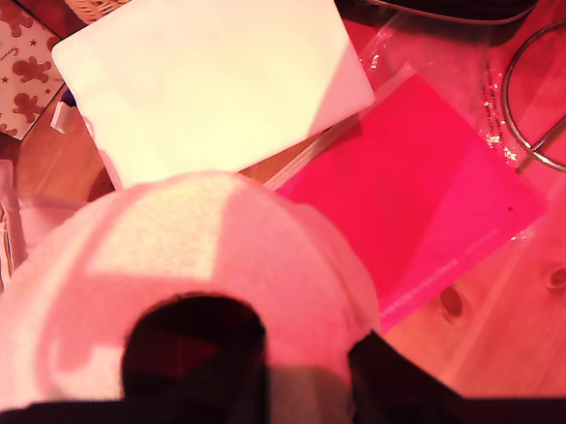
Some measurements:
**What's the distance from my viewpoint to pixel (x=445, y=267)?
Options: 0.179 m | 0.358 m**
0.358 m

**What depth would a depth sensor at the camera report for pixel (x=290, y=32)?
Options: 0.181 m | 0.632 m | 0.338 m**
0.338 m

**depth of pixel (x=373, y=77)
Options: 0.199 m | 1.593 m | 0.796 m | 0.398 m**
0.398 m

